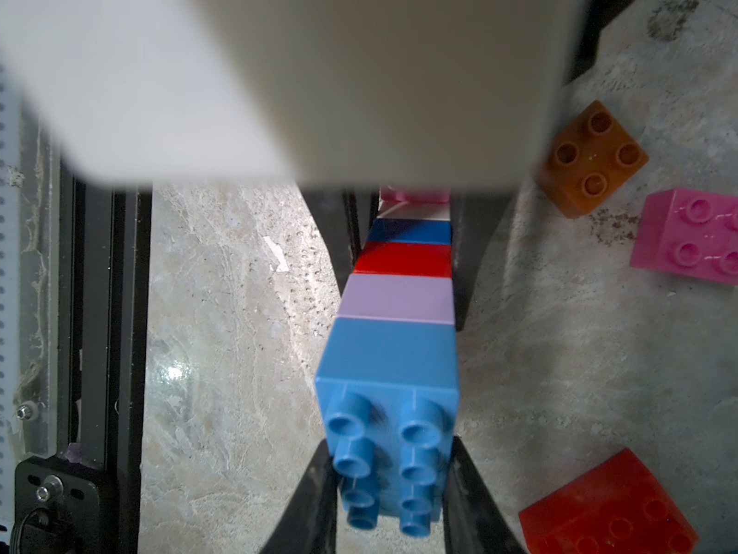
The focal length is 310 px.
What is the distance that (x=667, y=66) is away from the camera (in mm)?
121

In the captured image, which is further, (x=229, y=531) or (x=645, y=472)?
(x=229, y=531)

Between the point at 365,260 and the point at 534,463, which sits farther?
the point at 534,463

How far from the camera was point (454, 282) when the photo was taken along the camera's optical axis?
0.345 ft

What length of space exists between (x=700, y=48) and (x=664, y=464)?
0.169 meters

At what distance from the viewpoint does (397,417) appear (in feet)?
0.236

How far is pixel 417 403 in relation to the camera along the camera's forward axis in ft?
0.220

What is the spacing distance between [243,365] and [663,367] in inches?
8.47

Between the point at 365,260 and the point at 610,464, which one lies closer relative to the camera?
the point at 365,260

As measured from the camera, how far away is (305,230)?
170mm

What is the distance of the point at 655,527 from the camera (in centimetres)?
12.0

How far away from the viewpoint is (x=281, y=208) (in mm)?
172

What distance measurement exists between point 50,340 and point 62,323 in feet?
0.052

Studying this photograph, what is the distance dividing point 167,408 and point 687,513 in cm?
28.7

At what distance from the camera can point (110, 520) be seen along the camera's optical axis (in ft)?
0.747

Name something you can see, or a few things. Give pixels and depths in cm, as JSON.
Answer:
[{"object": "light blue brick", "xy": [389, 360], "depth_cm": 7.3}]

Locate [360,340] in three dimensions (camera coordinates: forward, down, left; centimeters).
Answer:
(7.9, 1.5, 0.2)

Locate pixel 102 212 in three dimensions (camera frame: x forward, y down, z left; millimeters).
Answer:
(204, -38, 166)
